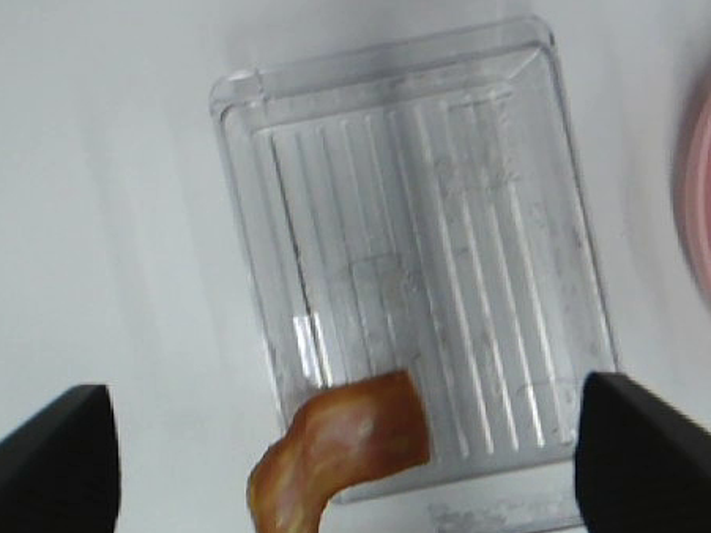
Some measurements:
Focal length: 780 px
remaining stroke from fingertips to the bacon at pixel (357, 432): 18.4 centimetres.
